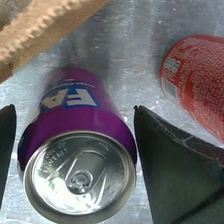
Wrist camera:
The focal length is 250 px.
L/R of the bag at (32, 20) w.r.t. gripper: left
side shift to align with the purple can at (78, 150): 2 mm right
